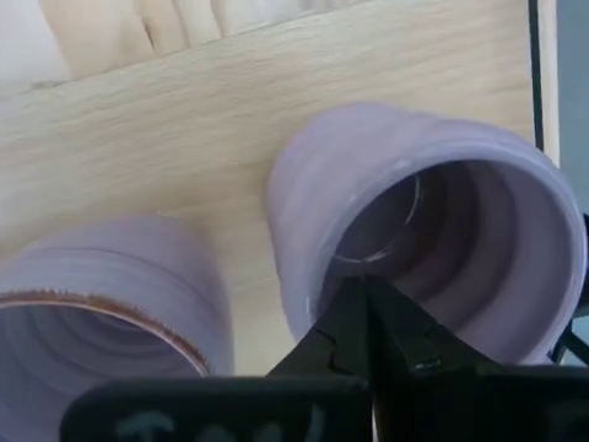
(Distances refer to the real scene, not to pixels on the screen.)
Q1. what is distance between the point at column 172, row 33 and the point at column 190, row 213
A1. approx. 0.096 metres

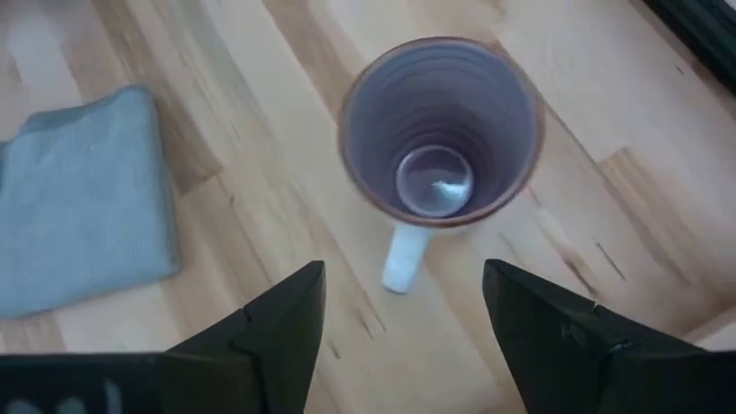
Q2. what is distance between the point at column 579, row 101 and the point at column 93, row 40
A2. approx. 0.402 metres

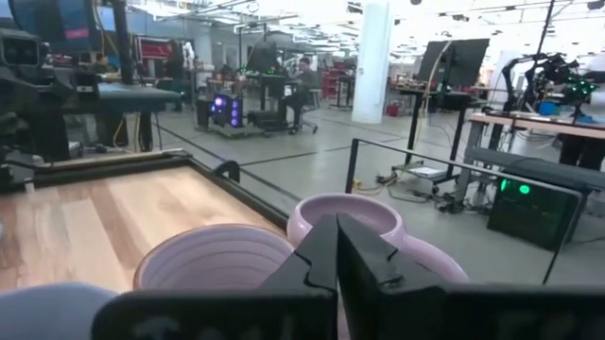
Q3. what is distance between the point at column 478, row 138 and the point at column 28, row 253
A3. approx. 3.065 metres

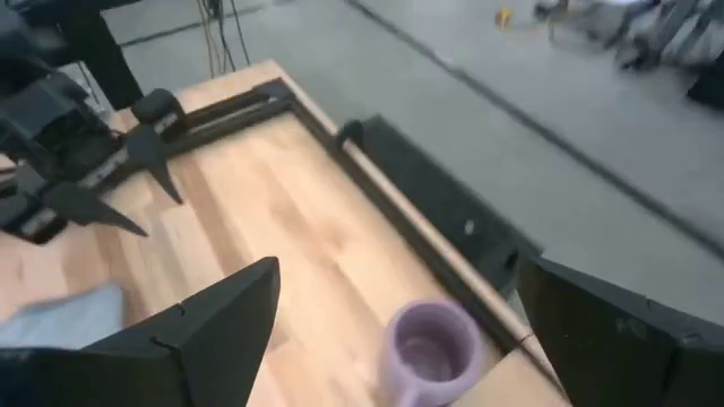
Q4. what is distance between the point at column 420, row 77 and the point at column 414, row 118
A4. approx. 0.396 metres

